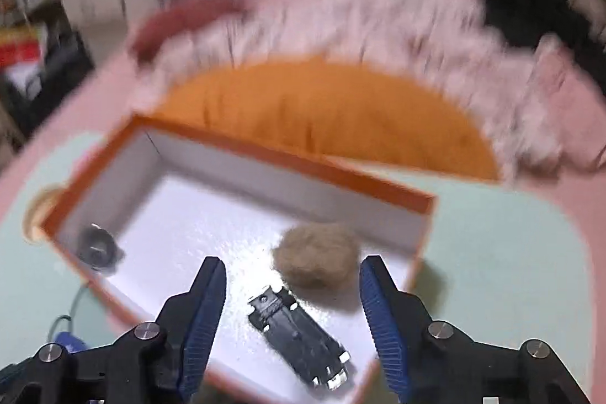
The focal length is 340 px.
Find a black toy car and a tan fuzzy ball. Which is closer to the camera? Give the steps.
Black toy car: at (301, 341), depth ~ 16.8 cm
Tan fuzzy ball: at (317, 254), depth ~ 20.3 cm
Compare the depths: 16.8 < 20.3
Closer: black toy car
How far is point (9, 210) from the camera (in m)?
0.314
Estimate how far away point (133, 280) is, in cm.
23.2
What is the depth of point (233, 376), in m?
0.174
